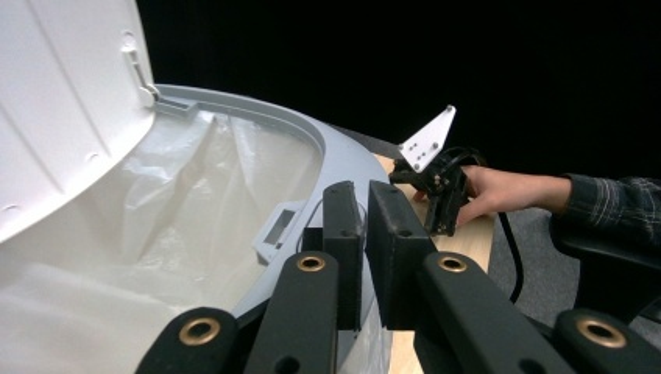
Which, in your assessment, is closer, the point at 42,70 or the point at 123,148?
the point at 42,70

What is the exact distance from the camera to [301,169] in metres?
0.209

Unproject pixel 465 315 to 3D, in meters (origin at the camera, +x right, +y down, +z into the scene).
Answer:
(0.022, 0.021, 0.056)

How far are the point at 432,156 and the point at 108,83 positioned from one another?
322mm

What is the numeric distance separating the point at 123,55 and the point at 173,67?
2.261 feet

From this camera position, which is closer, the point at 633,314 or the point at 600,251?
the point at 600,251

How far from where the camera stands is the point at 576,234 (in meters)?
0.445

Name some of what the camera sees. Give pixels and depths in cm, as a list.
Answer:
- lid [63,109]: 16.7 cm

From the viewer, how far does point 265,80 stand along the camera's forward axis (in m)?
0.720

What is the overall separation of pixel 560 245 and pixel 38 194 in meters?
0.537

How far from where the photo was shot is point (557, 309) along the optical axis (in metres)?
1.190

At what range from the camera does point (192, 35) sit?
726 mm

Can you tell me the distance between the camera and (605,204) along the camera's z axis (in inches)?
16.49

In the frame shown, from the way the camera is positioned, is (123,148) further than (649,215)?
No

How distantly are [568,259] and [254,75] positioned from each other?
140.1cm

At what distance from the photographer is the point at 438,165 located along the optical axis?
0.415m

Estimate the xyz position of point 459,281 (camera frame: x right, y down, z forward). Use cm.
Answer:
(2.5, 1.8, 6.5)

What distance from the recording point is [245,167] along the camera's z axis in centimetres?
22.1
